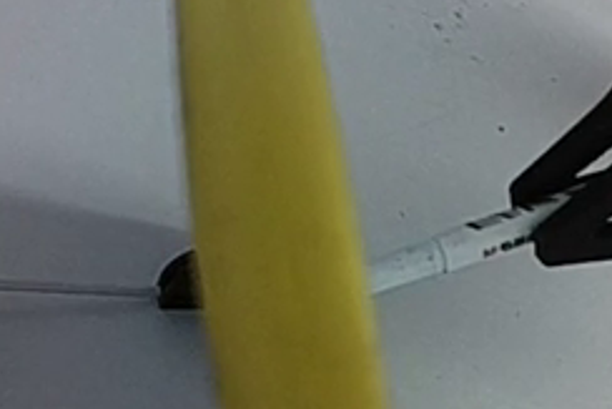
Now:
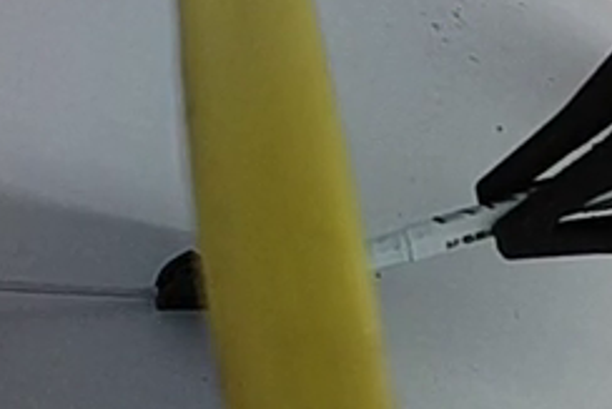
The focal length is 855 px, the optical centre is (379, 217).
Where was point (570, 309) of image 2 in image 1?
[571, 310]
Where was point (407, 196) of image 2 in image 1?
[409, 197]
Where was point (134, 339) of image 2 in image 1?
[136, 339]
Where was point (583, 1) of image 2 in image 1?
[584, 2]
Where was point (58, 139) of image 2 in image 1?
[61, 138]
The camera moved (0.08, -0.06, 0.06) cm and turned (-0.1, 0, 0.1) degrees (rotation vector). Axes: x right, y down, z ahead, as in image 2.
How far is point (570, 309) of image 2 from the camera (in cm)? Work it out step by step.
Match in image 1: (571, 310)
Lens distortion: small
With the camera's turn undone = (571, 310) rotated by (0.1, 0, -0.1) degrees = (571, 308)
Shift in x = 571 - 570 = 1 px, too small to triangulate
Depth ≈ 44.3 cm
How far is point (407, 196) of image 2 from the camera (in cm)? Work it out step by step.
Match in image 1: (409, 197)
Lens distortion: small
With the camera's turn undone = (409, 197) rotated by (0.1, 0, -0.1) degrees = (409, 195)
Shift in x = 409 - 407 = 2 px, too small to triangulate
Depth ≈ 44.7 cm
